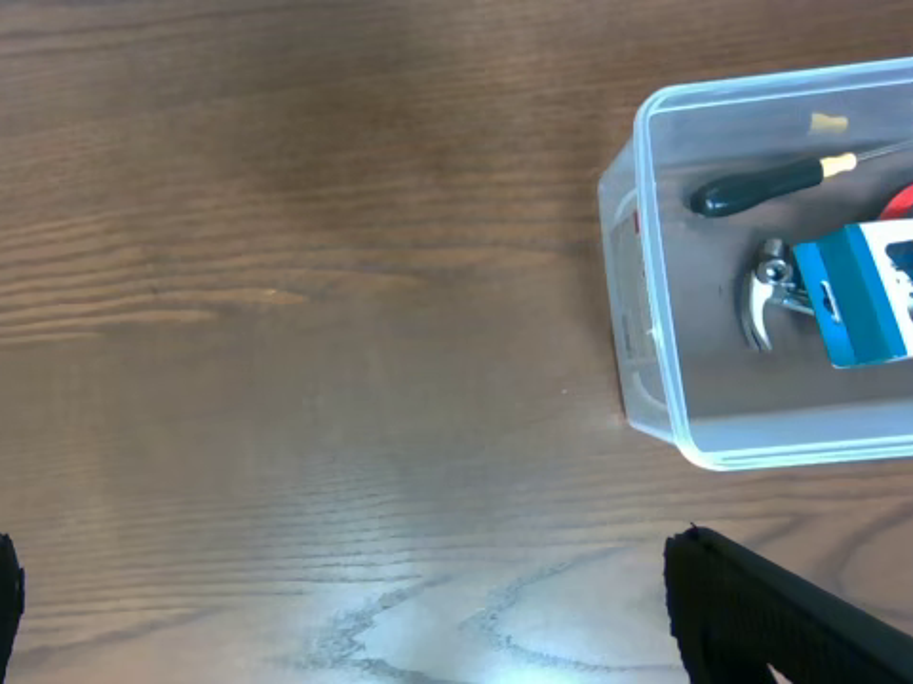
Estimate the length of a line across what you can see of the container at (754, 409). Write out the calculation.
Real span ≈ 18.6 cm
Opposite edges: (781, 74), (812, 462)
Apparent span = √((812 − 781)² + (462 − 74)²) = 389 px
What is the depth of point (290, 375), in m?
0.396
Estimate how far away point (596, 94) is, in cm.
40.0
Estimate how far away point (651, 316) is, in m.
0.297
